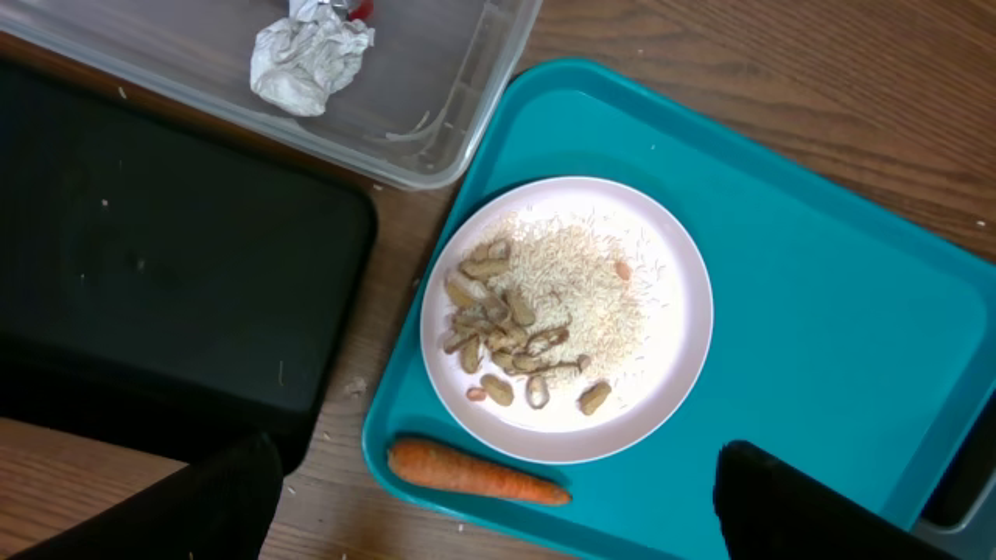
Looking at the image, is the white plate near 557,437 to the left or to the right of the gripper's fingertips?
Right.
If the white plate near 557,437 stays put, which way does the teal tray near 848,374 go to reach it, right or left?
Left.
